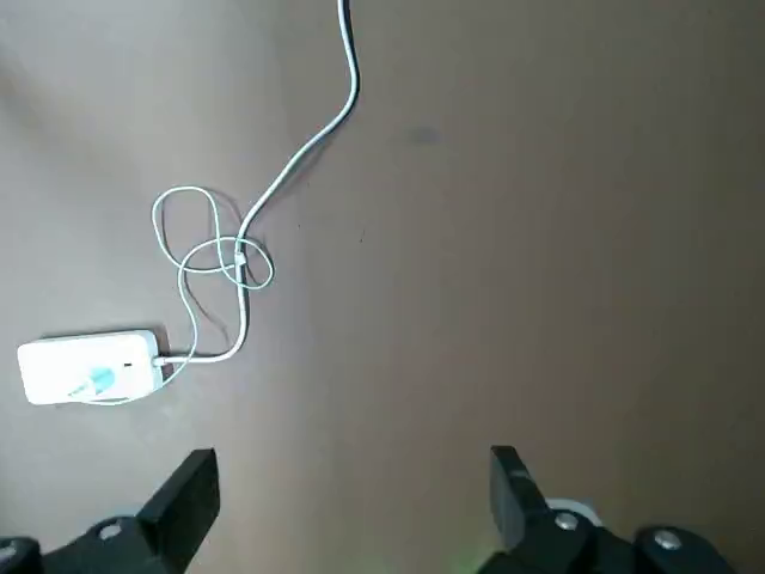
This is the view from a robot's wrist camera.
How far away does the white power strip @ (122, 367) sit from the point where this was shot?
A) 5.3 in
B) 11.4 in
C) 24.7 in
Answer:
C) 24.7 in
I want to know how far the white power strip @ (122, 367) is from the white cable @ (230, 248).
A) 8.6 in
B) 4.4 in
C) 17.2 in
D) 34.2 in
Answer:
A) 8.6 in
